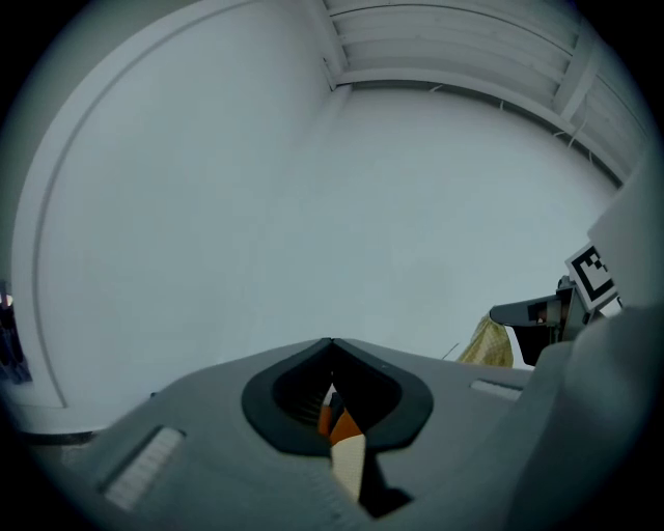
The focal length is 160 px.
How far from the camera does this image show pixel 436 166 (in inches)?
24.74

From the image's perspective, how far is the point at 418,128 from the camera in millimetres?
696

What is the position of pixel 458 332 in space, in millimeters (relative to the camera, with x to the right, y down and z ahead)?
(502, 269, 486)

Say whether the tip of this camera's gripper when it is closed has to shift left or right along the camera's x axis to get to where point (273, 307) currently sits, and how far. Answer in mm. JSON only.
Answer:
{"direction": "left", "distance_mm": 294}

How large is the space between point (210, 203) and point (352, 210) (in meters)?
0.628

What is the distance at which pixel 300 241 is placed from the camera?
0.772m

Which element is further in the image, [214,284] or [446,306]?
[214,284]

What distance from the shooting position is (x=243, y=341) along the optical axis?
30.06 inches

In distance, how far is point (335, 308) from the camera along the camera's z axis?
2.160ft

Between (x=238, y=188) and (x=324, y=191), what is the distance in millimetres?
428

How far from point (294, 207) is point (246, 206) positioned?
0.252 m

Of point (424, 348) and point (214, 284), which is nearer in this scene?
point (424, 348)

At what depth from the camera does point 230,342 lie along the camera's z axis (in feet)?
2.551

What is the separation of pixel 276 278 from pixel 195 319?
444 mm

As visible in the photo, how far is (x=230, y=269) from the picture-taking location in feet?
2.311

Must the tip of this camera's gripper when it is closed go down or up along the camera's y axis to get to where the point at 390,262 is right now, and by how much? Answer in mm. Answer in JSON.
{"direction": "up", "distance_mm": 58}

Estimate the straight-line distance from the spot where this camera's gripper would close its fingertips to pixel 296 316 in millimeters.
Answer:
649

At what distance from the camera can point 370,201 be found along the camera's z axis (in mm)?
699

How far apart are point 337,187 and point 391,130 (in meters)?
0.535

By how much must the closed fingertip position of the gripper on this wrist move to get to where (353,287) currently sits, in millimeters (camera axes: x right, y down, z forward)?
(89, 47, 542)

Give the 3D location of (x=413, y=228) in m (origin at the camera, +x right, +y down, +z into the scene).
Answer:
(0.357, -0.152, 0.617)

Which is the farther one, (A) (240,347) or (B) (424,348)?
(A) (240,347)

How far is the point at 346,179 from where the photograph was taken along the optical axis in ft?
2.508

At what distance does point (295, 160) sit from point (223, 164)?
482 mm

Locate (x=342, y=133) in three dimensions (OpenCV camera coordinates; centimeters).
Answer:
(8.2, -84.8, 84.0)
